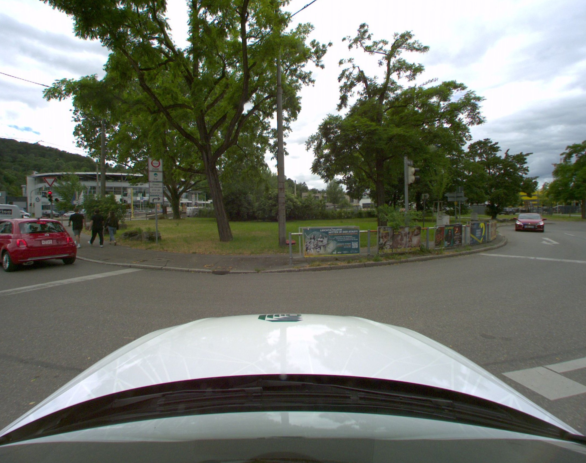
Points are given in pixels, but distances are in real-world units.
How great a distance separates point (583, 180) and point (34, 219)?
6399 centimetres

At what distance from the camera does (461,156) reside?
3099 centimetres

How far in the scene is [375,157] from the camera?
1503 cm

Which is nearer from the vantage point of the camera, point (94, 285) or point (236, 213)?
point (94, 285)

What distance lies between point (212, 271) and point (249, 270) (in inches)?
44.3

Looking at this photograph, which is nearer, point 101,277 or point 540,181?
point 101,277

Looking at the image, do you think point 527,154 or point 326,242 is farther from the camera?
point 527,154

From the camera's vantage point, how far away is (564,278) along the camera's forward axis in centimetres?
652

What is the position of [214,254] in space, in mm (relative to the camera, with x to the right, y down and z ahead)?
(-3092, 861, 10145)

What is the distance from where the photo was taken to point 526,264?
8.25m

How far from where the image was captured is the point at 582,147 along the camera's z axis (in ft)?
145

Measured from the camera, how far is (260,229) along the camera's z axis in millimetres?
17913

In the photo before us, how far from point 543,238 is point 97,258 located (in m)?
22.5

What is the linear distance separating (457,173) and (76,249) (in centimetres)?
3364

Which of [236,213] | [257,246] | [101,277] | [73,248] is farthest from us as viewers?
[236,213]

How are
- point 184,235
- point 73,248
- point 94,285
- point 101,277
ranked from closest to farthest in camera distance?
point 94,285, point 101,277, point 73,248, point 184,235

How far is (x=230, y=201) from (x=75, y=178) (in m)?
66.7

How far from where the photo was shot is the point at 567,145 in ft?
153

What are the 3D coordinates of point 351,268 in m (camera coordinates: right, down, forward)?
(1.71, 1.07, 8.09)

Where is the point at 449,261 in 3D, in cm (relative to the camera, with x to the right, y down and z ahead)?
(499, 93, 895)

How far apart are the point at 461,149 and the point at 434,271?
28383 mm

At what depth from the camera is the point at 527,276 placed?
6673 millimetres

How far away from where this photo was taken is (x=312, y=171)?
15492mm
